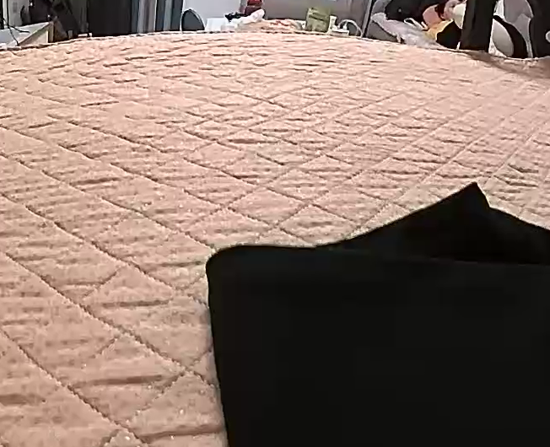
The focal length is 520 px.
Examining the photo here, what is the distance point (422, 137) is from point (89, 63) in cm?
35.9

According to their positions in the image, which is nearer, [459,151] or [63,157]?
[63,157]

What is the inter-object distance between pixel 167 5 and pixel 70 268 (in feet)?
13.80

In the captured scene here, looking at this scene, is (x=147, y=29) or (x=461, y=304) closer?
(x=461, y=304)

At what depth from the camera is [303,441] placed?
0.13 meters

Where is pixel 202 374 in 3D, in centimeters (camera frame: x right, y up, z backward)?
(-2.5, -4.8, -16.5)

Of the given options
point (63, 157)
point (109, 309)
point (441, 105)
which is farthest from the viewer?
point (441, 105)

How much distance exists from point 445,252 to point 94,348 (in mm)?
142

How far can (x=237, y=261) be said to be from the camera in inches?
7.75

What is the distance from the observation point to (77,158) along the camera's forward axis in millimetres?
308

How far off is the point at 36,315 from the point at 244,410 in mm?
99

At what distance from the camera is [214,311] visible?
178 mm

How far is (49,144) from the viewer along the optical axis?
32.8 centimetres

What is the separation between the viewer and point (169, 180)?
28.3 cm

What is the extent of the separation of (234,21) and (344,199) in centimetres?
175.3

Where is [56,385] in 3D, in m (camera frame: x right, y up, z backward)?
(-0.076, -0.048, -0.159)

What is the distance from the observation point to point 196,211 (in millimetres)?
256

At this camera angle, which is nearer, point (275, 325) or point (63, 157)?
point (275, 325)

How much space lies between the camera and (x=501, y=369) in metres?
0.15

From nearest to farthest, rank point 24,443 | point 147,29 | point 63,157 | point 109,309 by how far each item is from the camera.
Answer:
1. point 24,443
2. point 109,309
3. point 63,157
4. point 147,29

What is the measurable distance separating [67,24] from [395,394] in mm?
3723

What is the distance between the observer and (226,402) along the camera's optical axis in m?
0.15

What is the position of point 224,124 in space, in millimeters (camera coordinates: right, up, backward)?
(-37, 69, -359)
